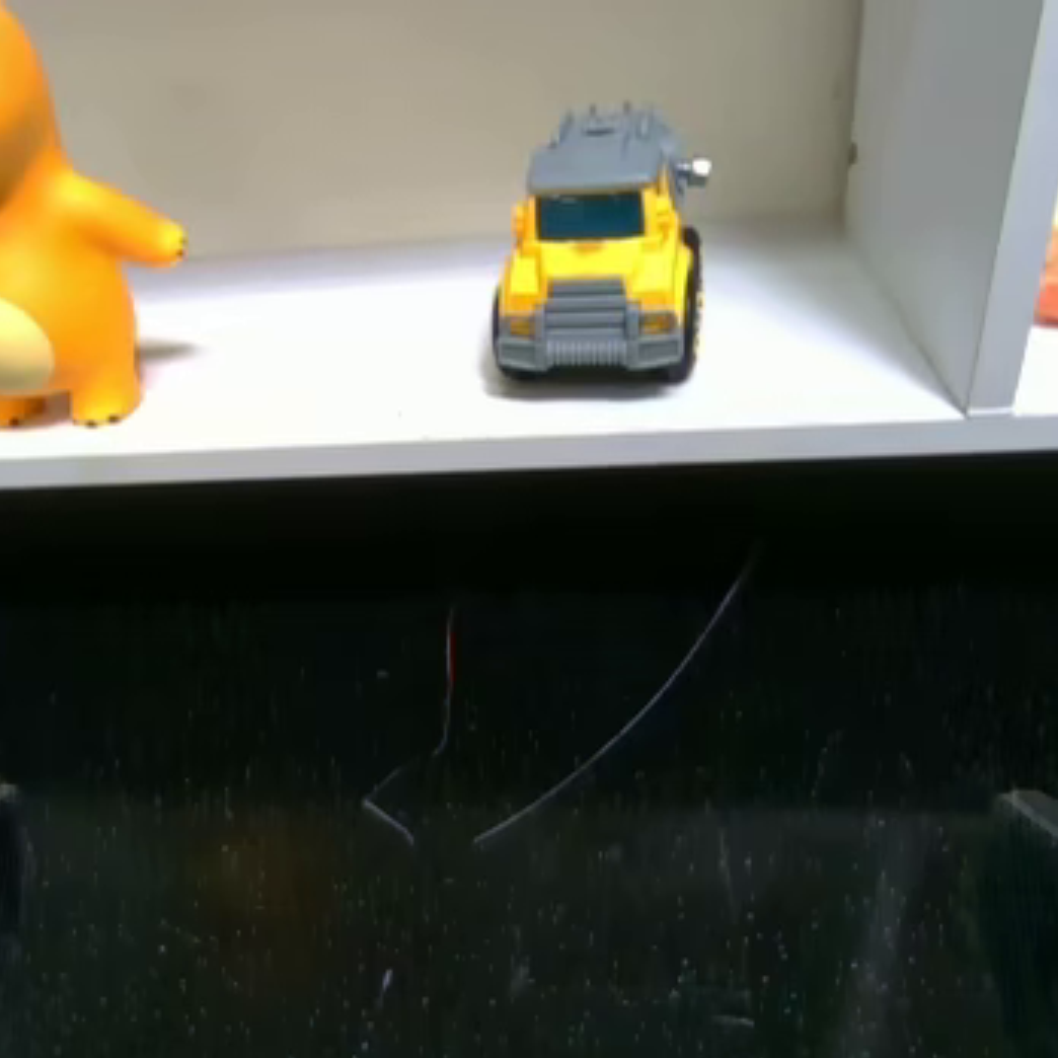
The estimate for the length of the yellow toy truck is 3.1 inches.
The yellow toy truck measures 2.2 inches across.
